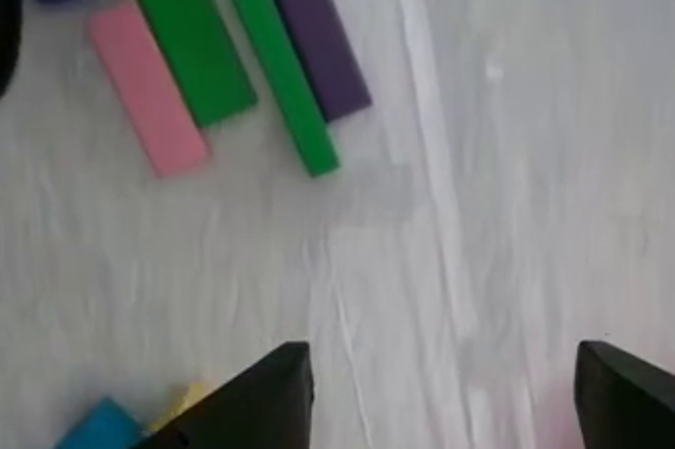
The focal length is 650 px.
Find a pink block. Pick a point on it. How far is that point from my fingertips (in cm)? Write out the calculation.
Where the fingertips would meet: pixel (445, 376), depth: about 10.9 cm
Pink block: pixel (122, 36), depth: about 27.8 cm
Ahead = object depth - fingertip depth = 27.8 - 10.9 = 16.9 cm
Right of the fingertips: about -12.2 cm
Down from the fingertips: about -11.7 cm
Distance = sqrt(ahead^2 + right^2 + down^2) = sqrt(16.9^2 + (-12.2)^2 + (-11.7)^2) = 23.9 cm
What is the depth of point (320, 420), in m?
0.333
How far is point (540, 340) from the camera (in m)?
0.340
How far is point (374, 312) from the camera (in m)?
0.326
